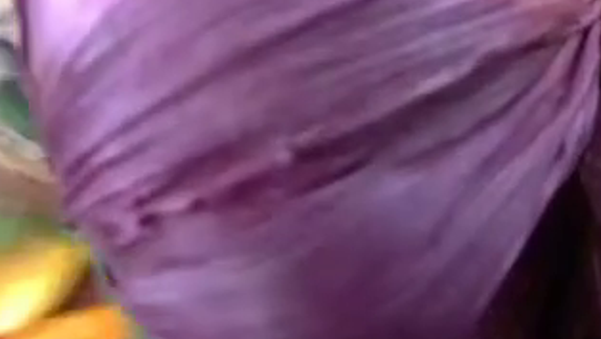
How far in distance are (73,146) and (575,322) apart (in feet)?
0.188

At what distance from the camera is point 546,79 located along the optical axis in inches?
2.24

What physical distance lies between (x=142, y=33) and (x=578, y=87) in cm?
4.1

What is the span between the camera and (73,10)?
0.058 meters

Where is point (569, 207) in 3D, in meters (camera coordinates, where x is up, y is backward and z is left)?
(-0.004, -0.066, -0.030)

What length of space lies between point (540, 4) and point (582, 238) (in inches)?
1.07

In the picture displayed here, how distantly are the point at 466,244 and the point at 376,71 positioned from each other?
1.9 cm

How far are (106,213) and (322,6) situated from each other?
1.06 inches

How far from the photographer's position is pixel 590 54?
0.191 ft

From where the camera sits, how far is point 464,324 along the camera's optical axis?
0.062 meters

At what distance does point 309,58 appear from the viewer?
5.3 centimetres

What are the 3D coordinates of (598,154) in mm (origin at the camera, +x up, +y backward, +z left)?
(2, -63, -32)

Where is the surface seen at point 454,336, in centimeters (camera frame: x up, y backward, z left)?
(-1.7, -6.2, -1.6)

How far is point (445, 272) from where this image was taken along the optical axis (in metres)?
0.059

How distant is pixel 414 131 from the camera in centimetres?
5.5

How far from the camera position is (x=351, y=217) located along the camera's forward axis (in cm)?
5.6

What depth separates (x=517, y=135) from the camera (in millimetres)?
58

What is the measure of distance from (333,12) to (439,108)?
1.3 cm
